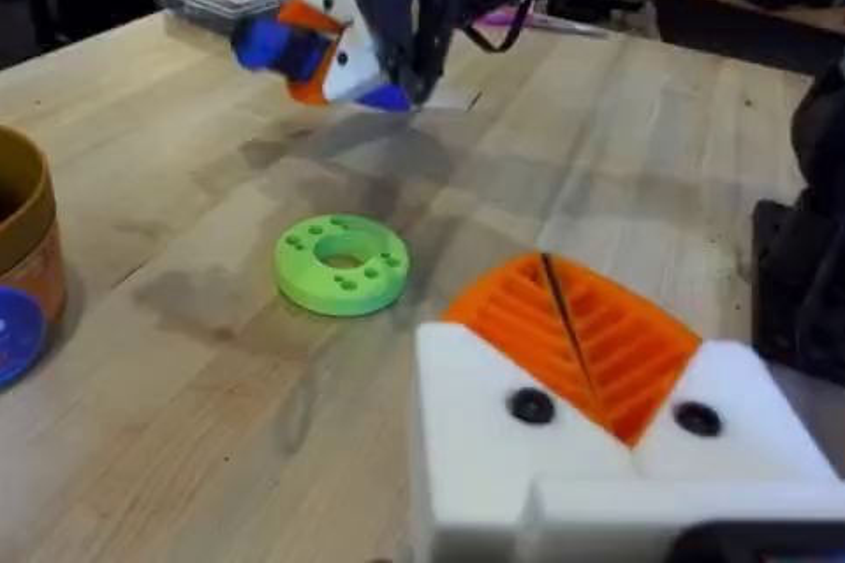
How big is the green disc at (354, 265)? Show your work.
Physical span ≈ 8.6 cm
Endpoints: (275, 265), (409, 265)
Apparent span = 409 − 275 = 134 px
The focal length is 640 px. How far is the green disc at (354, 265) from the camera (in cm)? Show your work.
Distance from the camera = focal length × physical span / apparent span = 640 × 8.6 / 134 = 41.1 cm
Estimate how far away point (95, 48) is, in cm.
69.3
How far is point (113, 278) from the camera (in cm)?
41.2
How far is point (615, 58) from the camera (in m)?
0.813
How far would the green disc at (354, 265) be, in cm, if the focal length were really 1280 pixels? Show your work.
Distance from the camera = focal length × physical span / apparent span = 1280 × 8.6 / 134 = 82.1 cm
